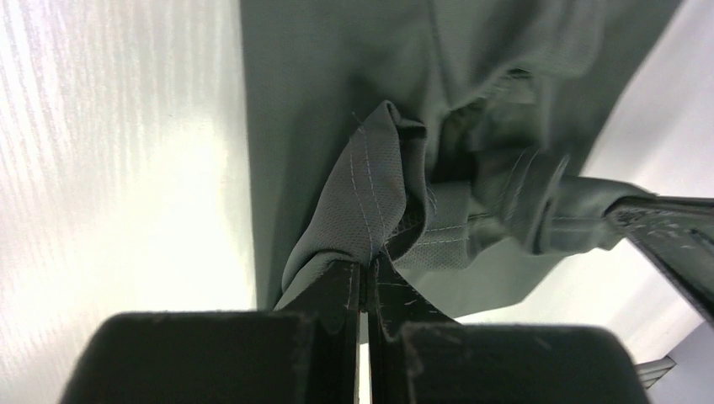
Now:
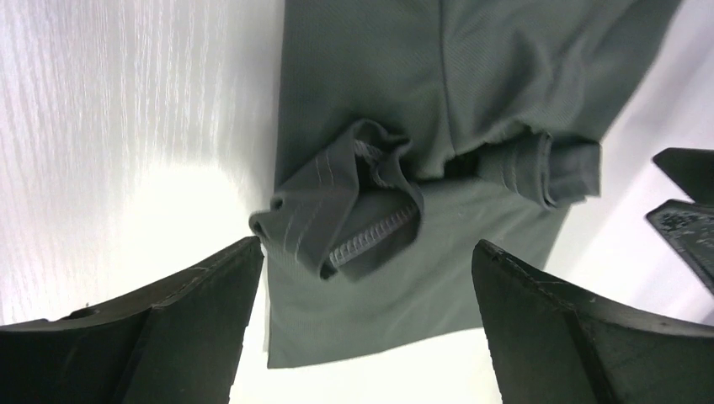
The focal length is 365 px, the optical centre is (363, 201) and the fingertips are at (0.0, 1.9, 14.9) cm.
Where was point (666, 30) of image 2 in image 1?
out of view
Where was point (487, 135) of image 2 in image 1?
[485, 85]
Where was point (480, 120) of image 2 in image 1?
[477, 69]
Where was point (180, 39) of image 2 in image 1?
out of view
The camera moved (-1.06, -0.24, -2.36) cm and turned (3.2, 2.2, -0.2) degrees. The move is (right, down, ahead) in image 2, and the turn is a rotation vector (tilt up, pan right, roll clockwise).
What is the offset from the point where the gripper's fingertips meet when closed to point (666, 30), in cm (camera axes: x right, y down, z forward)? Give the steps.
In image 1: out of view, so can't triangulate
Estimated depth ≈ 20.7 cm
Right of the camera ≈ 17.5 cm
Down from the camera ≈ -9.9 cm
Offset = (right, down, depth) - fingertips = (17.5, -9.9, 20.7) - (0.0, 1.9, 14.9) = (17.5, -11.8, 5.8) cm
Would closing now pinch that exact spot? no
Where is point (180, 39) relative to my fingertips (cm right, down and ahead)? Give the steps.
In image 1: out of view, so can't triangulate
Estimated depth ≈ 14.1 cm
Right of the camera = (x - centre x) * depth / focal length = (180 - 363) * 14.1 / 365 = -7.1 cm
Down from the camera = (y - centre y) * depth / focal length = (39 - 201) * 14.1 / 365 = -6.3 cm
Offset = (right, down, depth) - fingertips = (-7.1, -6.3, 14.1) - (0.0, 1.9, 14.9) = (-7.1, -8.2, -0.8) cm
Would closing now pinch that exact spot? no
